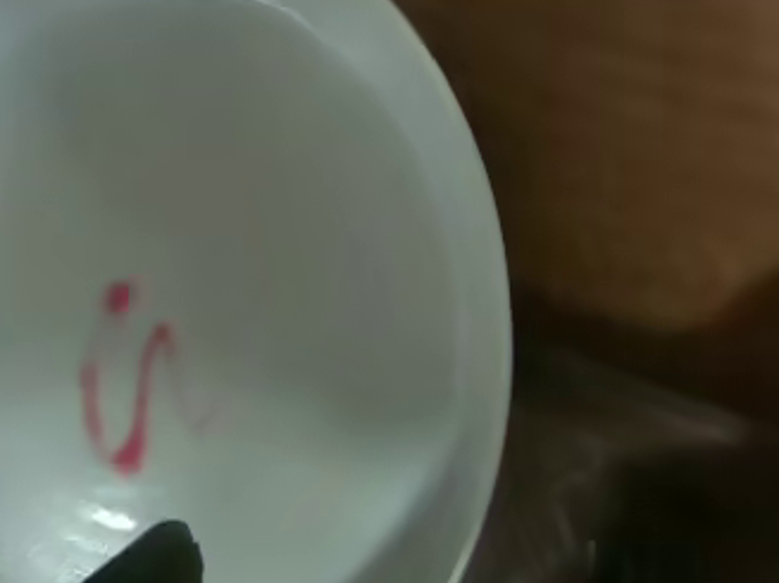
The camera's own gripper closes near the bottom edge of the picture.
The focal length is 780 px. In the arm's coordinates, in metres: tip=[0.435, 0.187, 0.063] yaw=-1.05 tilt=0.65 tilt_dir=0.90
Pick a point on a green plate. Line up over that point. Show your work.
Green plate: at (110, 212)
Where the gripper would land: (474, 507)
Offset right in the picture ≈ -0.083 m
Offset up in the picture ≈ 0.064 m
Picture right, in the arm's axes = (cos(yaw), sin(yaw)) = (cos(-1.05), sin(-1.05)) = (0.498, -0.867)
Picture up, in the arm's axes = (-sin(yaw), cos(yaw)) = (0.867, 0.498)
Move = offset right * picture right + offset up * picture up = -0.083 * (0.498, -0.867) + 0.064 * (0.867, 0.498) = (0.014, 0.104) m
New position = tip + move = (0.435, 0.187) + (0.014, 0.104) = (0.449, 0.291) m
Distance to move = sqrt(0.014^2 + 0.104^2) = 0.105 m
Already lined up (within 0.02 m)? 0.105 >= 0.02, so no
